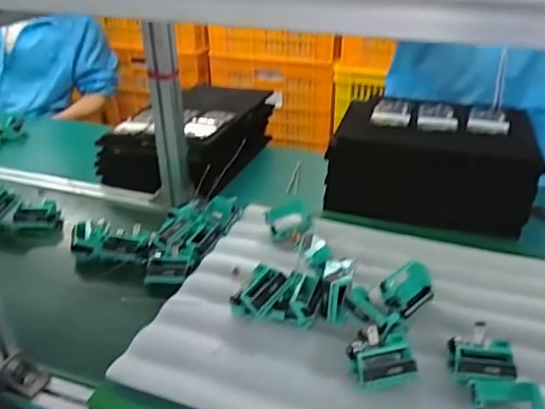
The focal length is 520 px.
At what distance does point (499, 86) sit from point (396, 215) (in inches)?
13.99

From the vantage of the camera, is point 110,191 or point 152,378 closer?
point 152,378

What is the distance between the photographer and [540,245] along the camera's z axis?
962 millimetres

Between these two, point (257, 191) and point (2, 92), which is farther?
point (2, 92)

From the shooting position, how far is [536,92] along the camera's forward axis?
1.024 m

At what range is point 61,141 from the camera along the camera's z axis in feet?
4.739

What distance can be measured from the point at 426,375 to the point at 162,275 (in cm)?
40.9

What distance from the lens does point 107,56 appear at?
1752 millimetres

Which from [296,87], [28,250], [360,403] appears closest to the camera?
[360,403]

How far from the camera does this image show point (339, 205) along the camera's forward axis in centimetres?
95.6

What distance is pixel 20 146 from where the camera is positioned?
131.4cm

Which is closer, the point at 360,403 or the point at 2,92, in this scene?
the point at 360,403

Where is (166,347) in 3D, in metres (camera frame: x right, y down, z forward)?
(-0.129, 0.175, 0.634)

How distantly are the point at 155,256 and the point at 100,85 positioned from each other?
1181 mm

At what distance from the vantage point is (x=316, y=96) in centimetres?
184.2

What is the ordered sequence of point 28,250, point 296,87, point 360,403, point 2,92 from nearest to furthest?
point 360,403 < point 28,250 < point 2,92 < point 296,87

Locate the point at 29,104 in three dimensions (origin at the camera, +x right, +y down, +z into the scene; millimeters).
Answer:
(-760, -312, 1638)

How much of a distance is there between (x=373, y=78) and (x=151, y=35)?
980 mm

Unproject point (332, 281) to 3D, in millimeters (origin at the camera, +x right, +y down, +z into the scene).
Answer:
(77, 99, 668)

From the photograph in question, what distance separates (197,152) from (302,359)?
0.497 metres

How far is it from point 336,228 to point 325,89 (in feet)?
3.497

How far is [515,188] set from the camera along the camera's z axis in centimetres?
84.6

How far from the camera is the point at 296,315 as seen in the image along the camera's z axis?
678mm
